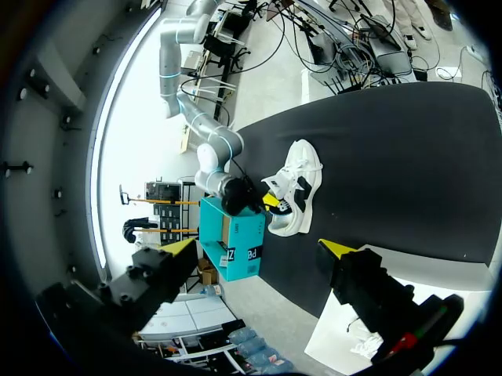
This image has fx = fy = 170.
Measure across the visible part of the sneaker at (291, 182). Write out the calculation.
Real size: about 28.2 cm
Opposite edges: (278, 235), (302, 139)
Apparent size = sqrt((302 - 278)^2 + (235 - 139)^2) = 99 px
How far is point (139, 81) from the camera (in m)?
2.301
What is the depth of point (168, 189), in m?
2.620
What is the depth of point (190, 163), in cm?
320.6
